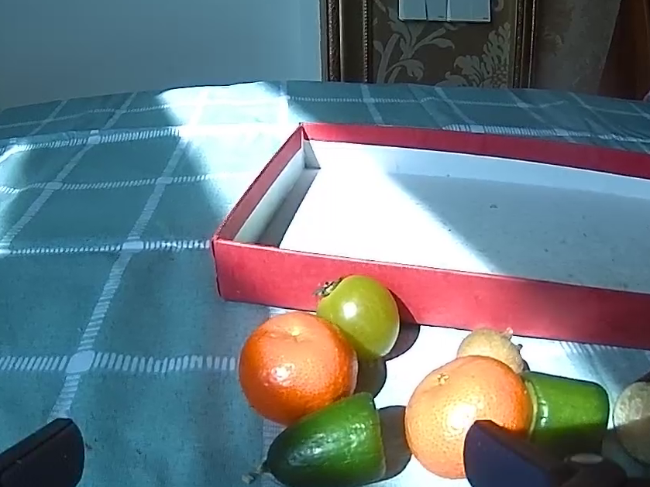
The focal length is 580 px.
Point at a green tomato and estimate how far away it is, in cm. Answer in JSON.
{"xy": [356, 305], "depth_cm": 23.0}
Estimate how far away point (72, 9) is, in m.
0.768
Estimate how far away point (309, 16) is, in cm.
82.8
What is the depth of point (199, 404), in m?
0.226
